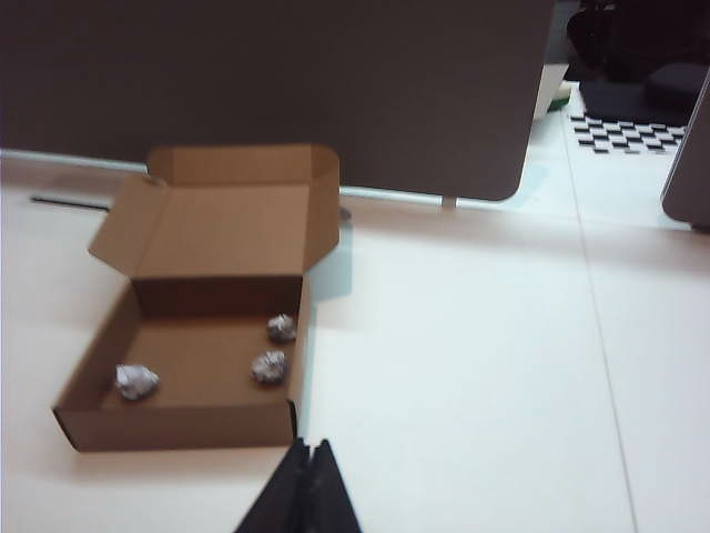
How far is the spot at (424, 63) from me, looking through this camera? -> 68.4 centimeters or so.
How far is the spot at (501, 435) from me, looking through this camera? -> 47.5 centimeters or so.
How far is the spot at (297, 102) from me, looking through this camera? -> 76.4 centimeters or so.
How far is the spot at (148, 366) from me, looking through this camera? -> 54.3 centimeters or so.
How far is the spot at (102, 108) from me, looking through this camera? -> 85.4 centimeters or so.
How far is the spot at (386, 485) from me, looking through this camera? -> 43.4 centimeters or so.
